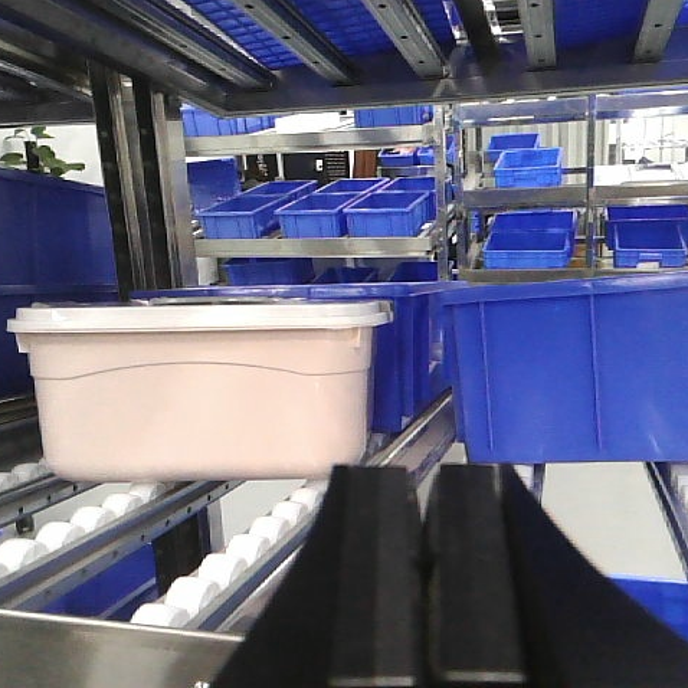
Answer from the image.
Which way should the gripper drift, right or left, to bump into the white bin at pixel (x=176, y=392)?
left
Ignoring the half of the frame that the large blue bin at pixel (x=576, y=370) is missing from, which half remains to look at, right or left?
right
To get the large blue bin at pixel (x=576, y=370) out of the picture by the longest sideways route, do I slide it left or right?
left
